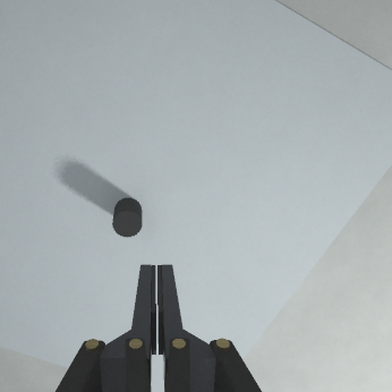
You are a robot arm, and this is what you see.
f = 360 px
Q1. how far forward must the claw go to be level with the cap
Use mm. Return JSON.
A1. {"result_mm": 76}

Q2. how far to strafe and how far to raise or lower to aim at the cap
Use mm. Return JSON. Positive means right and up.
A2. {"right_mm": -20, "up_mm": 0}

